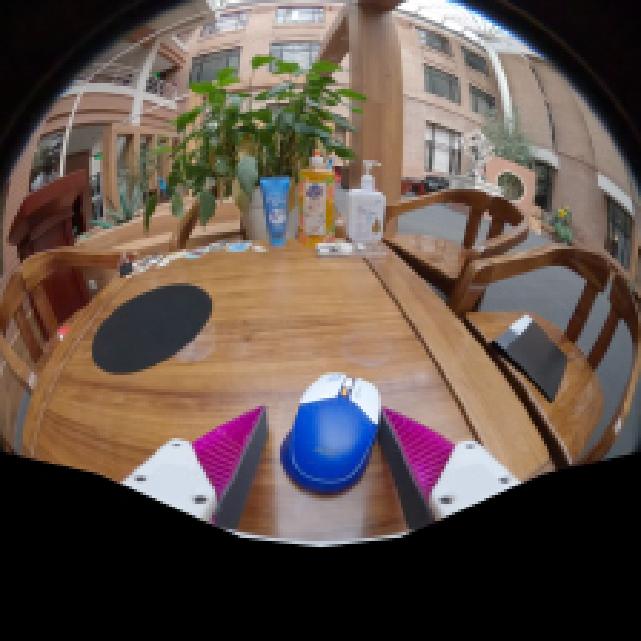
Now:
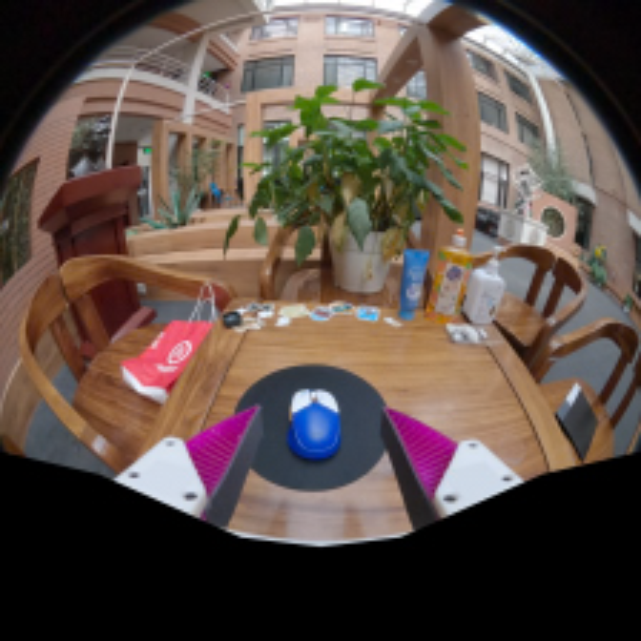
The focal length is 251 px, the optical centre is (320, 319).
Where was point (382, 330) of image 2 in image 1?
[247, 257]
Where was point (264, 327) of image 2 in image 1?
[147, 270]
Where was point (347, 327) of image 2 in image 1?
[213, 258]
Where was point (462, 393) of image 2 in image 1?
[306, 293]
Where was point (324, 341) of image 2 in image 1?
[187, 270]
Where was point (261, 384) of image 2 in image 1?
[124, 305]
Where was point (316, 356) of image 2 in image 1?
[174, 280]
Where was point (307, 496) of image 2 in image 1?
[116, 377]
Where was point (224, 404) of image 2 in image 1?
[97, 323]
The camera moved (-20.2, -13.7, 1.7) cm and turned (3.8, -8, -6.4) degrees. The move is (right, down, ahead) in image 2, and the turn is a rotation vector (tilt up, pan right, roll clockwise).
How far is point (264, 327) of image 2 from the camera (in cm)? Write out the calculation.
Match in image 1: (147, 270)
Lens distortion: too large to triangulate
Depth ~ 50.8 cm
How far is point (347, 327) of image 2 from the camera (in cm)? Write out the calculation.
Match in image 1: (213, 258)
Lens distortion: too large to triangulate
Depth ~ 51.8 cm
